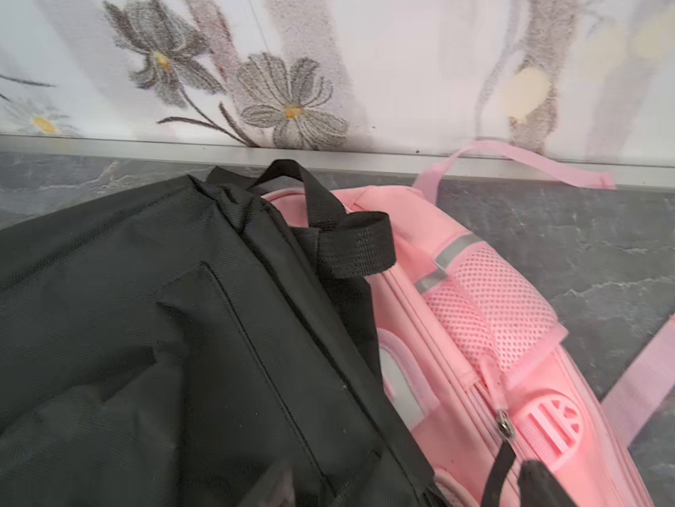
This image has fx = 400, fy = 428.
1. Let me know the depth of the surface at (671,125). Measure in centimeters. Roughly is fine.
Its depth is about 28 cm.
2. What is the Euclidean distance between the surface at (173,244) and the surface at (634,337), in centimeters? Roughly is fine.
31 cm
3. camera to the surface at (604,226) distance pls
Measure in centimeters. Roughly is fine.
About 28 cm from the camera.
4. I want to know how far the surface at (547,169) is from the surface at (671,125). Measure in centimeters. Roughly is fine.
Estimated: 10 cm.
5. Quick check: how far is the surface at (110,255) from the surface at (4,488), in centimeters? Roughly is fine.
Somewhere around 12 cm.
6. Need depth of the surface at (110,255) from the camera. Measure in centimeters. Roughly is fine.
The depth is 27 cm.
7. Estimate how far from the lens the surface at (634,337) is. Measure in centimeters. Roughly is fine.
The depth is 24 cm.
